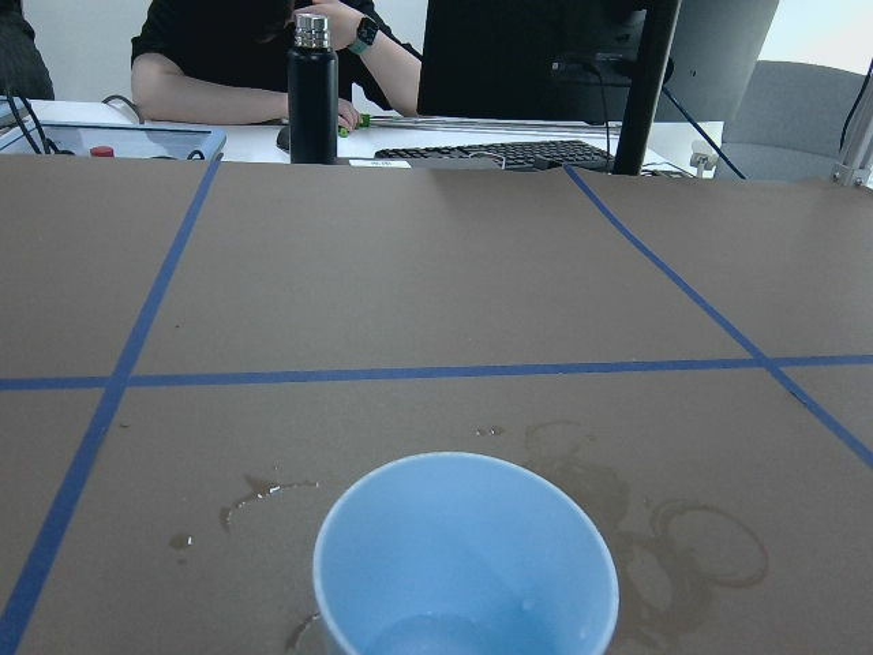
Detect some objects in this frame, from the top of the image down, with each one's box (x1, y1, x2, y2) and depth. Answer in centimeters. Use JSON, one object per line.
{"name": "black computer monitor", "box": [419, 0, 778, 124], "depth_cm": 82.4}
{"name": "black metal bottle", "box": [288, 14, 338, 164], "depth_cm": 87.0}
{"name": "black wristwatch", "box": [348, 15, 379, 56], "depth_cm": 123.7}
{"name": "black computer mouse", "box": [276, 126, 291, 153], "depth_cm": 107.1}
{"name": "black keyboard", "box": [375, 141, 612, 171], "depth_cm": 109.8}
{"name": "light blue cup", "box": [314, 453, 618, 655], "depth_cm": 20.4}

